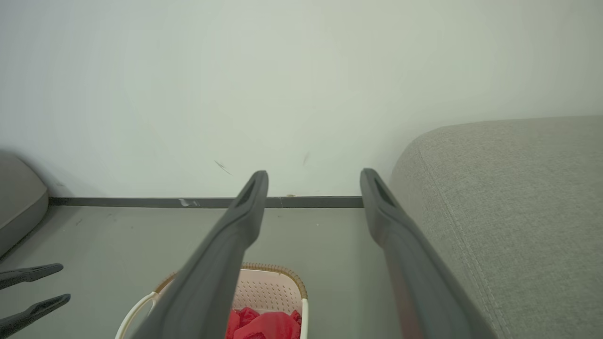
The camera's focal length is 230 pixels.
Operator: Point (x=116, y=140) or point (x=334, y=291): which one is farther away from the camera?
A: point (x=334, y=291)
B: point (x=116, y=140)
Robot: B
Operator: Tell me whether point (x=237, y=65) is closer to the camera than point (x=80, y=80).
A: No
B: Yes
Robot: B
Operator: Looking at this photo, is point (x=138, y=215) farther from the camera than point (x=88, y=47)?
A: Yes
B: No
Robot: A
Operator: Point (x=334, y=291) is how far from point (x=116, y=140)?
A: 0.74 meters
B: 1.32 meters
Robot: A
